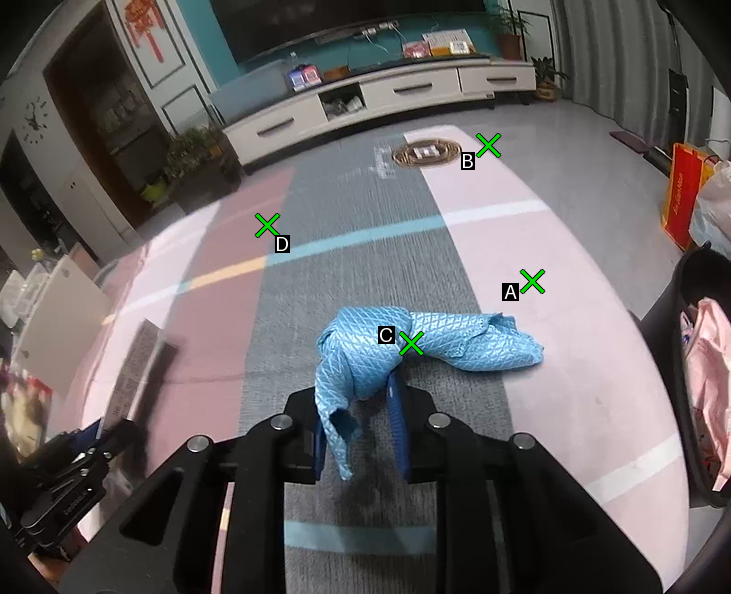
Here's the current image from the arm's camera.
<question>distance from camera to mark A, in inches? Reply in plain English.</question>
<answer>From the lens, mark A is about 6.0 in away.</answer>
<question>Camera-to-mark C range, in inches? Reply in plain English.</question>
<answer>The range from the camera to mark C is 4.5 in.</answer>
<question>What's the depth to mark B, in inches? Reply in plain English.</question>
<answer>Mark B is at a depth of 43.0 in.</answer>
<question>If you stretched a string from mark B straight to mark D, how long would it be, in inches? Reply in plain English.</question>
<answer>Between mark B and mark D, the distance is 49.2 in.</answer>
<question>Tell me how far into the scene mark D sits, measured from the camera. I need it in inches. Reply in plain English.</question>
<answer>In camera coordinates, mark D has a depth of 10.9 in.</answer>
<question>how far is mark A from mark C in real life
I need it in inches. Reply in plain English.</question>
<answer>distance from mark C to mark A is roughly 3.9 in</answer>
